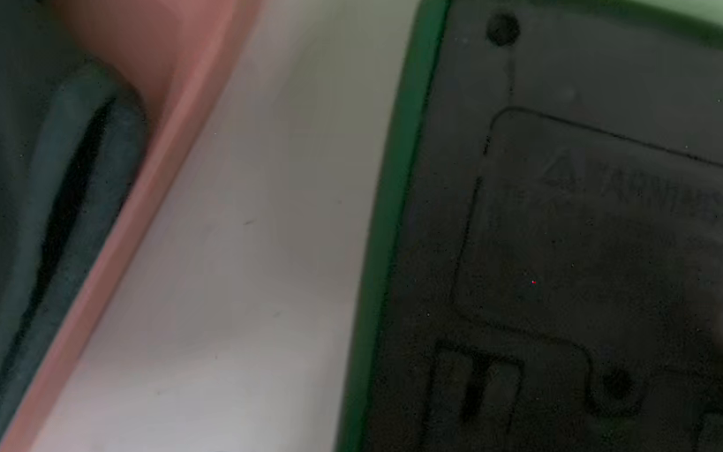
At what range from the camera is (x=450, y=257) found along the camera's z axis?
0.294ft

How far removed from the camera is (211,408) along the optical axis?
6.23 inches

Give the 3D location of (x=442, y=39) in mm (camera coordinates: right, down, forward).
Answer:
(12, -26, 86)

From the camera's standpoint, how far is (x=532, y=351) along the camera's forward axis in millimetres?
88

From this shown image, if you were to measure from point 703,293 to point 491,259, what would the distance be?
1.26 inches

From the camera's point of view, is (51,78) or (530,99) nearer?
(530,99)

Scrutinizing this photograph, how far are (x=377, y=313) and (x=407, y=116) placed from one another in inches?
1.11

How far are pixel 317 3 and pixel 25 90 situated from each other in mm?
60

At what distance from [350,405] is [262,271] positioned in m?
0.06

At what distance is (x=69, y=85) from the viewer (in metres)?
0.13

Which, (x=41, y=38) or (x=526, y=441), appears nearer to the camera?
(x=526, y=441)

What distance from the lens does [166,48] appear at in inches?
5.72

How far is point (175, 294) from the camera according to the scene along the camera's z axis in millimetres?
157

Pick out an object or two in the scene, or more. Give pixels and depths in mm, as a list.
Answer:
- multimeter [631, 266]: 82 mm

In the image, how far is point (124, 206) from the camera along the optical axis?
14.5 centimetres

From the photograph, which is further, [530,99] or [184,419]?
[184,419]

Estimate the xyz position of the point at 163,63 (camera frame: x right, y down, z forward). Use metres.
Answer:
(-0.041, -0.035, 0.146)

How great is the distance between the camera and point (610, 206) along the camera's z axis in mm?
82
